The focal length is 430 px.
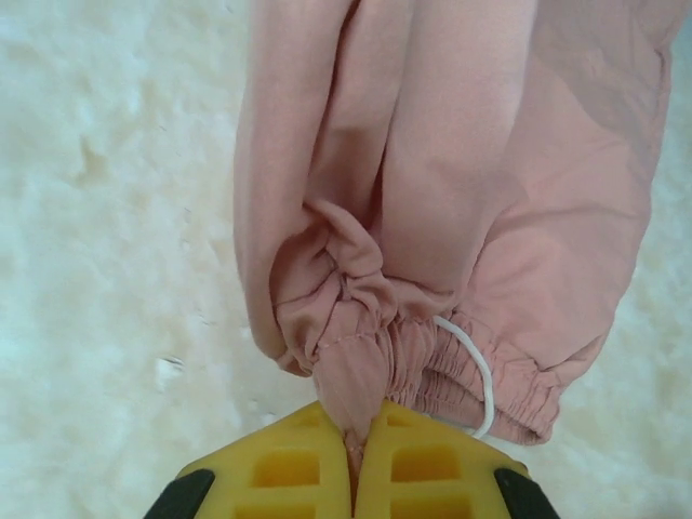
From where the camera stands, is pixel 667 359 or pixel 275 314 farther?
pixel 667 359

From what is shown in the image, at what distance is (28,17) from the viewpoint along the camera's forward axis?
211 millimetres

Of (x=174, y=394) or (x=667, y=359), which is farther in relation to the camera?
(x=667, y=359)

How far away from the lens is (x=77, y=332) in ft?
0.63

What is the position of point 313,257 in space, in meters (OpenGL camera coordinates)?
(-0.008, 0.001, -0.099)

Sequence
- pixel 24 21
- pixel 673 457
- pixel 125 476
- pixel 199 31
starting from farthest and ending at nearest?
pixel 673 457 > pixel 199 31 > pixel 24 21 > pixel 125 476

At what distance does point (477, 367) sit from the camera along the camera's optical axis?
0.707 ft

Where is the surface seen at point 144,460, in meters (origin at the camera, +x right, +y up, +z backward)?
(-0.093, -0.090, -0.194)

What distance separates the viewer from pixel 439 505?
0.190ft

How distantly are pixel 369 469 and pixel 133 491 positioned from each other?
17.6cm

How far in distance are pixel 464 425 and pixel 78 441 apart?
0.19 m

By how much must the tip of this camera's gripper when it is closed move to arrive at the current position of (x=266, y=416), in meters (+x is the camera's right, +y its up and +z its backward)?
(-0.042, -0.044, -0.127)

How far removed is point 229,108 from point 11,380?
6.76 inches

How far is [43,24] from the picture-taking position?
0.698ft

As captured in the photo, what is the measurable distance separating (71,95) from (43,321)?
11.3cm

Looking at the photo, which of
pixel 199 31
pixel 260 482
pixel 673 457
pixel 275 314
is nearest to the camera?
pixel 260 482

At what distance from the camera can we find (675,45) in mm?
487

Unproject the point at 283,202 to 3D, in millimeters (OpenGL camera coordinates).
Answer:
(-13, 13, -88)

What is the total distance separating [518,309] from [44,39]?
0.938 ft

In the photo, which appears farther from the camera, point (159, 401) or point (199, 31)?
point (199, 31)

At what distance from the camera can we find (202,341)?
21.5 cm

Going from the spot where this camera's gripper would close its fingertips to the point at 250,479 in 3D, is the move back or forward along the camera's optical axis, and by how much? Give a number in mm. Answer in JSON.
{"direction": "back", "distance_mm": 29}

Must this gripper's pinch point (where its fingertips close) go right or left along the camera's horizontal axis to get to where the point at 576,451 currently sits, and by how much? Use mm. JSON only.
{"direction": "right", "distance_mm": 167}

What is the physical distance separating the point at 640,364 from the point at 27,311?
0.43 meters

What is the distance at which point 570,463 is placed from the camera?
30.1cm

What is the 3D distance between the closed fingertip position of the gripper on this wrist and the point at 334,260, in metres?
0.04

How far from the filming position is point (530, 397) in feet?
0.75
